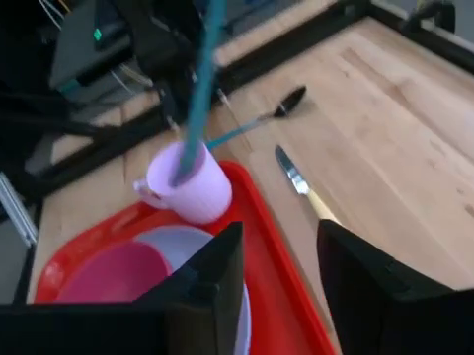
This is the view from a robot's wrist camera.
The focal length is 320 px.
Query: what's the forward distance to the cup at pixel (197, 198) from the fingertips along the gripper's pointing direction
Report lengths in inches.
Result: 10.3 inches.
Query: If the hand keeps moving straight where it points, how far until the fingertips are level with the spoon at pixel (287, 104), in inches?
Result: 16.8 inches.
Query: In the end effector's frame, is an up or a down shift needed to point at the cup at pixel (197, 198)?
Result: Down.
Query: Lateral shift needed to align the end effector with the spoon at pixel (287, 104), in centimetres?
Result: Right by 5.1 centimetres.
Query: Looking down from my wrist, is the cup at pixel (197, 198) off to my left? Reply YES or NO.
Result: YES.
